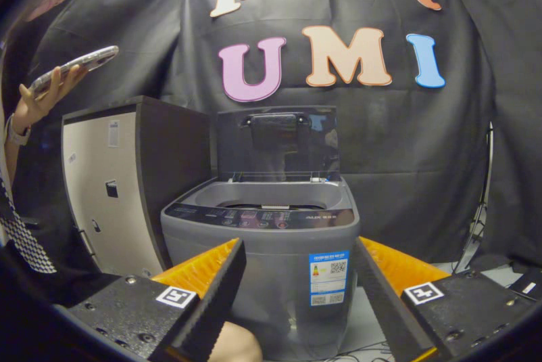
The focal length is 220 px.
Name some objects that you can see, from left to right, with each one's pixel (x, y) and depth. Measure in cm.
1. pink letter U: [236, 87], 84.3 cm
2. gray washing machine: [278, 187], 61.5 cm
3. blue letter I: [428, 76], 78.4 cm

